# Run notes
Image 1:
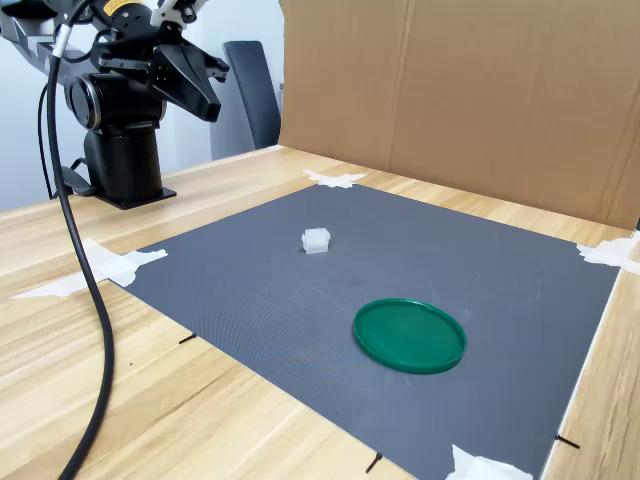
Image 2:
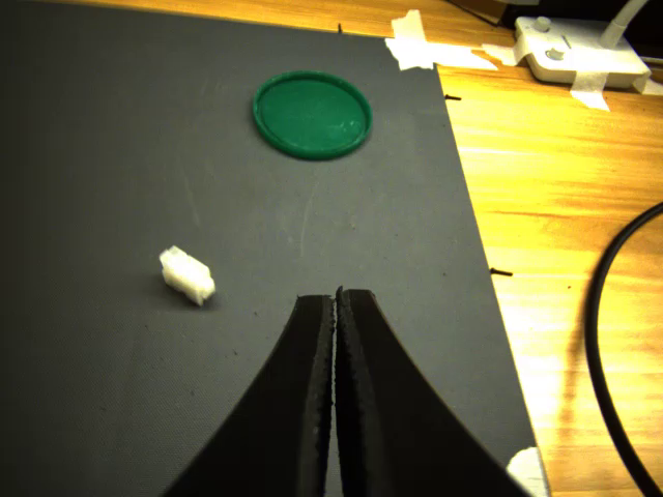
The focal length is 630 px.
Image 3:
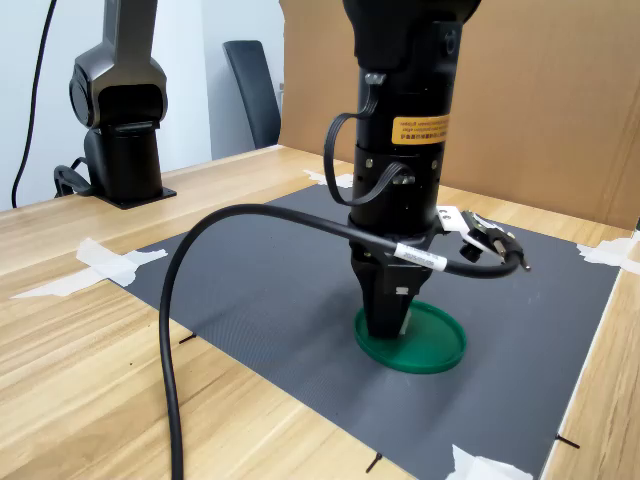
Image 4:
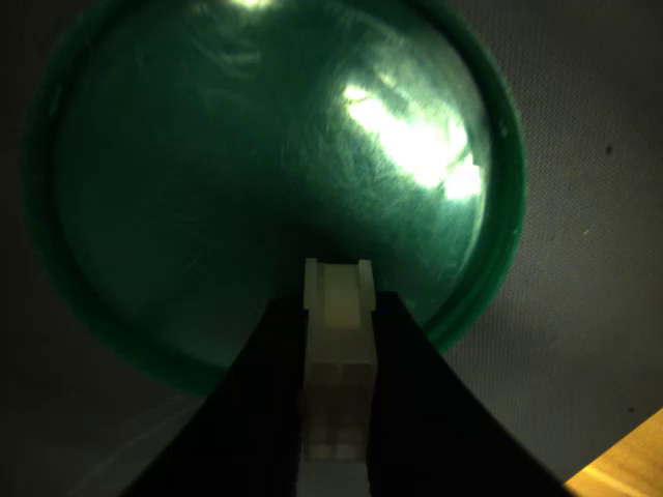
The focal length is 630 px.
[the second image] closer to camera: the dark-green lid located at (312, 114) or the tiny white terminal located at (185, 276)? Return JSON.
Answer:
{"answer": "tiny white terminal"}
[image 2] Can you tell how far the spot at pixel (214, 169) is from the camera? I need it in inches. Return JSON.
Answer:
{"answer_in": 15.3}
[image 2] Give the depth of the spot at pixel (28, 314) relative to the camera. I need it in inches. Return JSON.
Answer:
{"answer_in": 12.5}
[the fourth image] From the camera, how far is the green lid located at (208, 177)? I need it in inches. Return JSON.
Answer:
{"answer_in": 4.9}
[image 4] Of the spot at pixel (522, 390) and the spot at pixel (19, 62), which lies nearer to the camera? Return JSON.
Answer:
{"answer": "spot at pixel (19, 62)"}
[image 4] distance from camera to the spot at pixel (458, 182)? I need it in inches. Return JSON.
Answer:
{"answer_in": 5.1}
